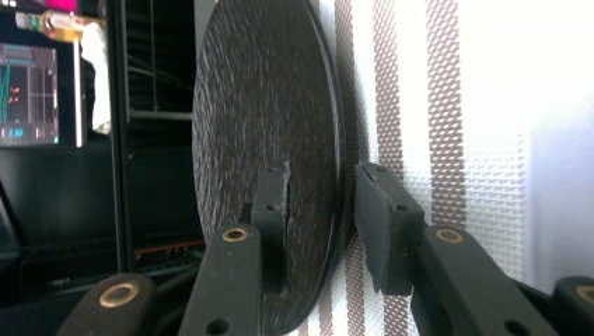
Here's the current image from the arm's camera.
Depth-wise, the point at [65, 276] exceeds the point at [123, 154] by 473 mm.
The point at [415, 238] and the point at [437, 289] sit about 16 mm from each other.
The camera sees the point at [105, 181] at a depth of 1126 mm.
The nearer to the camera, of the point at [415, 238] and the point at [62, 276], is the point at [415, 238].
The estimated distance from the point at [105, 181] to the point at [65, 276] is 540 mm.
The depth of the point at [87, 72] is 1188 mm.
